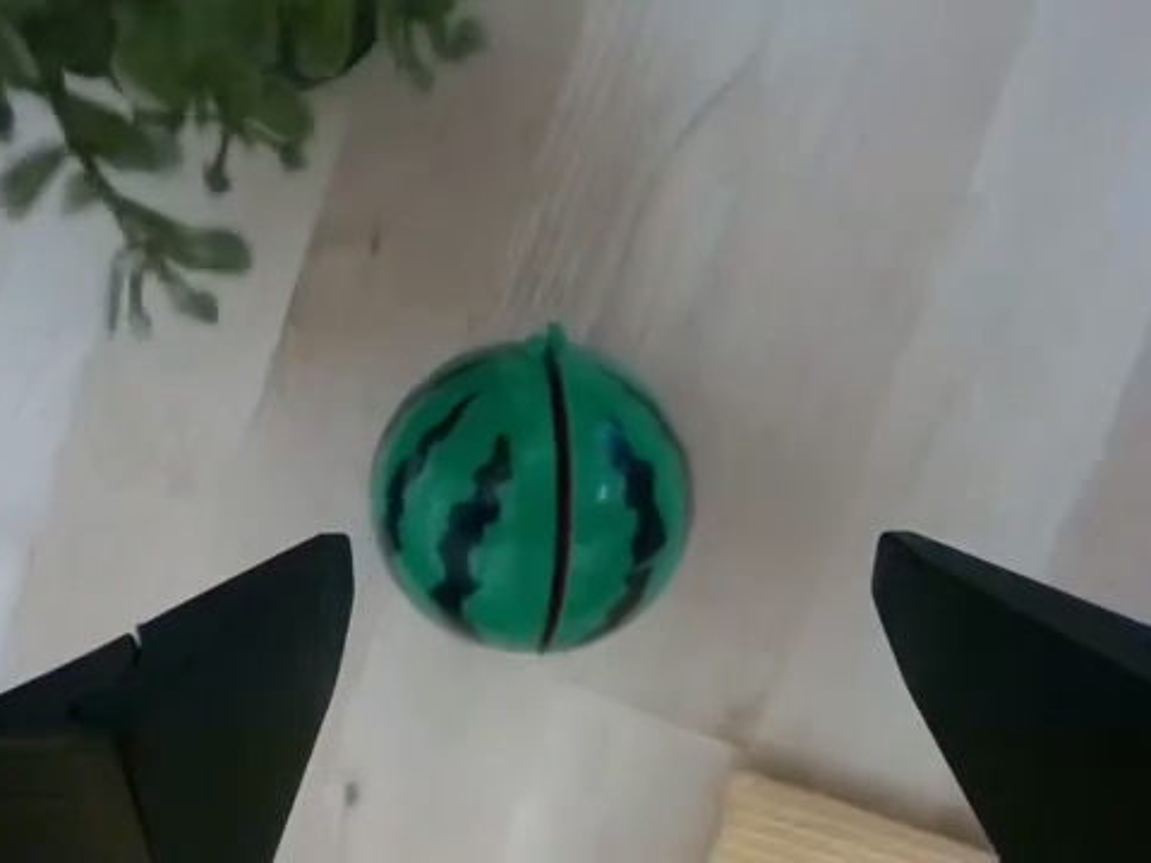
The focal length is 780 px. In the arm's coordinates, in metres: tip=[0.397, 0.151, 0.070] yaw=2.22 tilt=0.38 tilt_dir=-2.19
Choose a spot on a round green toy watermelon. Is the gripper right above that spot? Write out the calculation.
Round green toy watermelon: at (531, 466)
Spot straight below the gripper: (626, 552)
Offset right in the picture ≈ -0.016 m
Offset up in the picture ≈ 0.014 m
Picture right, in the arm's axes = (cos(yaw), sin(yaw)) = (cos(2.22), sin(2.22)) = (-0.605, 0.797)
Picture up, in the arm's axes = (-sin(yaw), cos(yaw)) = (-0.797, -0.605)
Move = offset right × picture right + offset up × picture up = -0.016 × (-0.605, 0.797) + 0.014 × (-0.797, -0.605) = (-0.001, -0.021) m
New position = tip + move = (0.397, 0.151) + (-0.001, -0.021) = (0.396, 0.130) m
Length of the move = √((-0.001)² + (-0.021)²) = 0.021 m
Lined up (within 0.02 m)? 0.021 ≥ 0.02, so no
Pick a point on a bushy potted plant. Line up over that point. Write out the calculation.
Bushy potted plant: at (221, 82)
Spot straight below the gripper: (626, 552)
Offset right in the picture ≈ -0.041 m
Offset up in the picture ≈ 0.058 m
Picture right, in the arm's axes = (cos(yaw), sin(yaw)) = (cos(2.22), sin(2.22)) = (-0.605, 0.797)
Picture up, in the arm's axes = (-sin(yaw), cos(yaw)) = (-0.797, -0.605)
Move = offset right × picture right + offset up × picture up = -0.041 × (-0.605, 0.797) + 0.058 × (-0.797, -0.605) = (-0.021, -0.068) m
New position = tip + move = (0.397, 0.151) + (-0.021, -0.068) = (0.376, 0.083) m
Length of the move = √((-0.021)² + (-0.068)²) = 0.071 m
Lined up already (within 0.02 m)? 0.071 ≥ 0.02, so no
